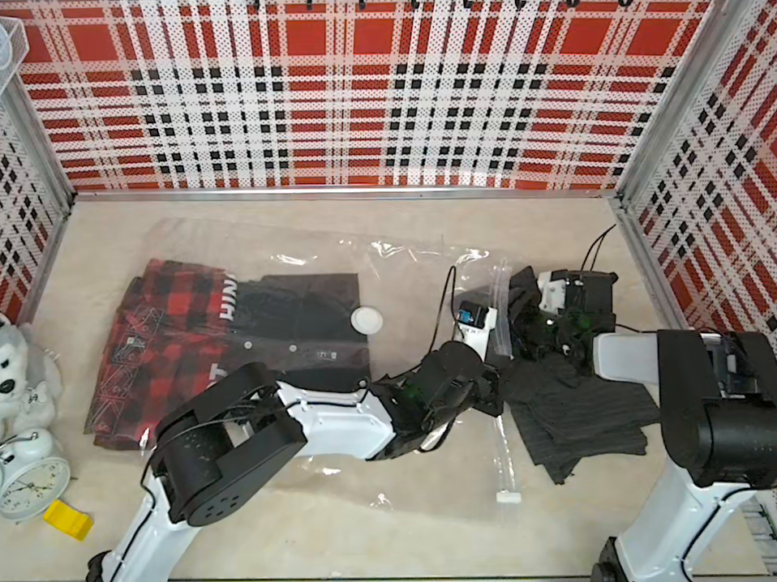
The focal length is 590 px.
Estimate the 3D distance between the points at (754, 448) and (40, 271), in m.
1.153
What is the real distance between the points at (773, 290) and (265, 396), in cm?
79.4
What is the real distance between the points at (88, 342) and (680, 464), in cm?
86.4
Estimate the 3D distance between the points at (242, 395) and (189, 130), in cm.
76.1
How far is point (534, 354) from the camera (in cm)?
89.8
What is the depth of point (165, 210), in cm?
123.3
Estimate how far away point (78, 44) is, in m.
1.006
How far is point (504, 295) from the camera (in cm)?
94.1
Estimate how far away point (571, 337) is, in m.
0.804
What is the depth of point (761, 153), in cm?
90.8
